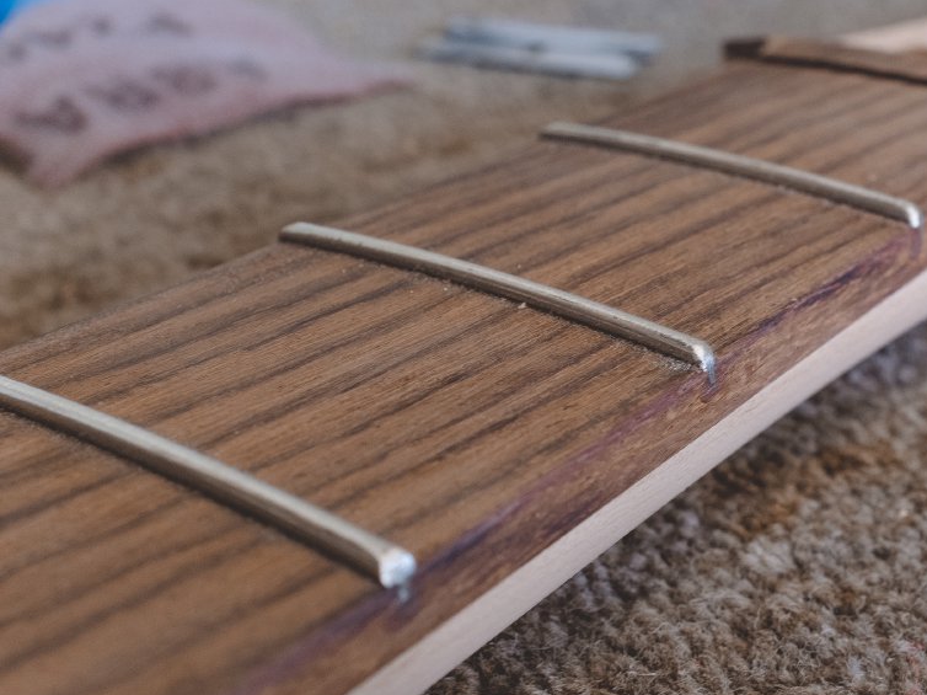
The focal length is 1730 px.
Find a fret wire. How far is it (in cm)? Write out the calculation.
Position in the image: (509, 289)
Edges: (288, 226), (712, 352)
Span in pixels = √((712 - 288)² + (352 - 226)²) = 442 px
Actual span ≈ 4.0 cm
Distance from the camera = focal length × actual span / span in pixels = 1730 × 4.0 / 442 = 15.7 cm
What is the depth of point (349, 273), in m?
0.161
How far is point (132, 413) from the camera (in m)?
0.140
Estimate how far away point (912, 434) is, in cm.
18.4
